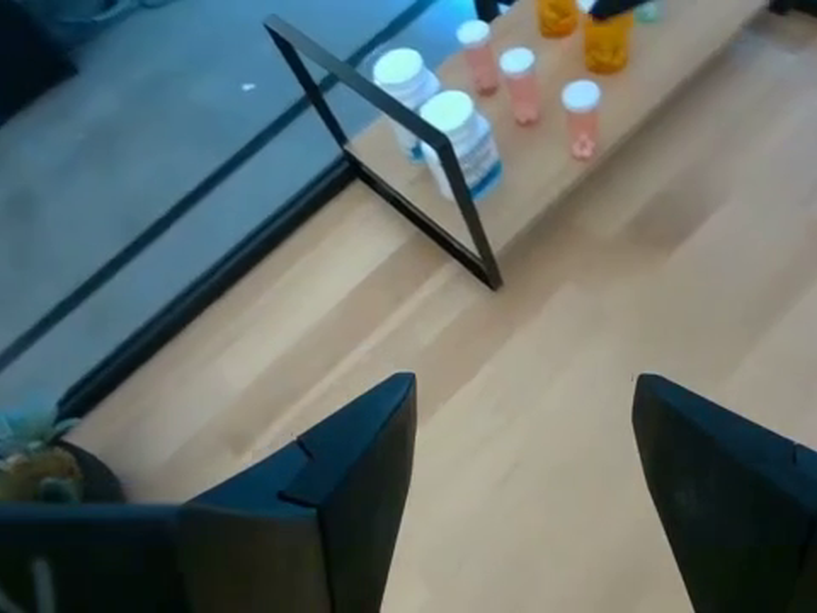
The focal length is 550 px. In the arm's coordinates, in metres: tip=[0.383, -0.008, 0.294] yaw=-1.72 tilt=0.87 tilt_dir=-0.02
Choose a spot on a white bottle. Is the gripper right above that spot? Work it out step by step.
White bottle: at (404, 75)
Spot straight below the gripper: (559, 558)
Gap right in the picture ≈ -0.090 m
Gap up in the picture ≈ 0.324 m
Picture right, in the arm's axes = (cos(yaw), sin(yaw)) = (cos(-1.72), sin(-1.72)) = (-0.149, -0.989)
Picture up, in the arm's axes = (-sin(yaw), cos(yaw)) = (0.989, -0.149)
Move = gap right * picture right + gap up * picture up = -0.090 * (-0.149, -0.989) + 0.324 * (0.989, -0.149) = (0.334, 0.041) m
New position = tip + move = (0.383, -0.008) + (0.334, 0.041) = (0.717, 0.033) m
Length of the move = sqrt(0.334^2 + 0.041^2) = 0.337 m
Lined up (within 0.02 m)? 0.337 >= 0.02, so no
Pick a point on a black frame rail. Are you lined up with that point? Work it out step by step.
Black frame rail: at (293, 43)
Spot straight below the gripper: (559, 558)
Gap right in the picture ≈ -0.158 m
Gap up in the picture ≈ 0.316 m
Picture right, in the arm's axes = (cos(yaw), sin(yaw)) = (cos(-1.72), sin(-1.72)) = (-0.149, -0.989)
Picture up, in the arm's axes = (-sin(yaw), cos(yaw)) = (0.989, -0.149)
Move = gap right * picture right + gap up * picture up = -0.158 * (-0.149, -0.989) + 0.316 * (0.989, -0.149) = (0.336, 0.109) m
New position = tip + move = (0.383, -0.008) + (0.336, 0.109) = (0.719, 0.101) m
Length of the move = sqrt(0.336^2 + 0.109^2) = 0.353 m
Lined up (within 0.02 m)? 0.353 >= 0.02, so no
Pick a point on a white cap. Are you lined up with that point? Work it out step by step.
White cap: at (581, 94)
Spot straight below the gripper: (559, 558)
Gap right in the picture ≈ 0.040 m
Gap up in the picture ≈ 0.297 m
Picture right, in the arm's axes = (cos(yaw), sin(yaw)) = (cos(-1.72), sin(-1.72)) = (-0.149, -0.989)
Picture up, in the arm's axes = (-sin(yaw), cos(yaw)) = (0.989, -0.149)
Move = gap right * picture right + gap up * picture up = 0.040 * (-0.149, -0.989) + 0.297 * (0.989, -0.149) = (0.288, -0.084) m
New position = tip + move = (0.383, -0.008) + (0.288, -0.084) = (0.671, -0.092) m
Length of the move = sqrt(0.288^2 + (-0.084)^2) = 0.300 m
Lined up (within 0.02 m)? 0.300 >= 0.02, so no
